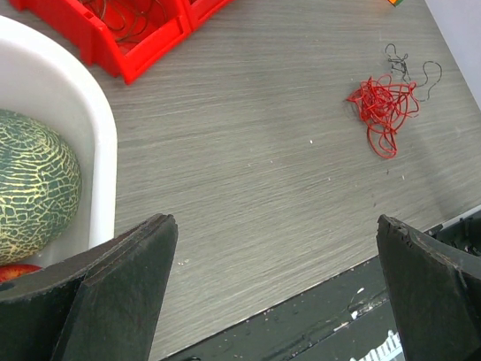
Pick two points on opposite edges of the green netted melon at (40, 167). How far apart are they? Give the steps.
Actual span ≈ 9.6 cm
Opposite edges: (40, 123), (40, 249)
Span in the image = 249 - 123 = 126 px
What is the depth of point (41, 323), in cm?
6.6
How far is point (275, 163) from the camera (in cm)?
47.4
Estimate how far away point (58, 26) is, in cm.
37.7
